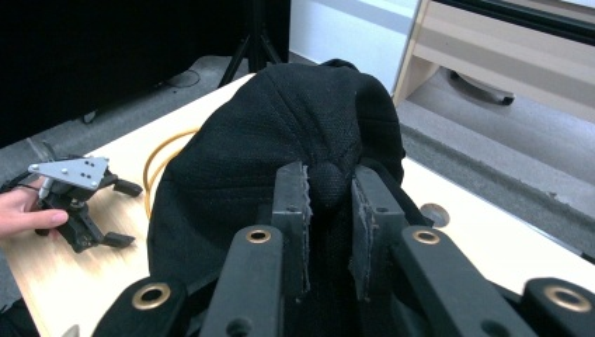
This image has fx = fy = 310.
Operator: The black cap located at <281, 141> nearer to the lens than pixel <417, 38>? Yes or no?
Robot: Yes
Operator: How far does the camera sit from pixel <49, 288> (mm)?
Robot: Around 414 millimeters.
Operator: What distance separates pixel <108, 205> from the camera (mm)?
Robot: Depth: 507 millimeters.
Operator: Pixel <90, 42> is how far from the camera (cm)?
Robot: It's about 134.4 centimeters away.
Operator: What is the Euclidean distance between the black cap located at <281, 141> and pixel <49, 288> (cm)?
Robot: My estimate is 48.0 centimeters.
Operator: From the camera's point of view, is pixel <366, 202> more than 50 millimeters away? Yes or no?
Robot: Yes
